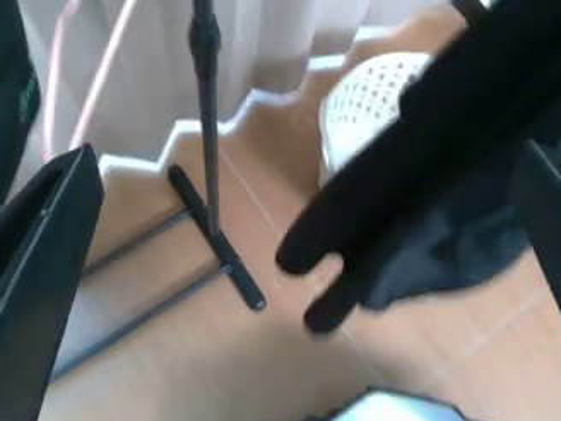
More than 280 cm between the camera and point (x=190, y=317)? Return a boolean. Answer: false
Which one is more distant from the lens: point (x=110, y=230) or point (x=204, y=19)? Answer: point (x=110, y=230)
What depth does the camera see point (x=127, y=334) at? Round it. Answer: 129 cm
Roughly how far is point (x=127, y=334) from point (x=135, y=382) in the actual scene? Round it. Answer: 11 cm
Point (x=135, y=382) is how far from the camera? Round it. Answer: 126 cm
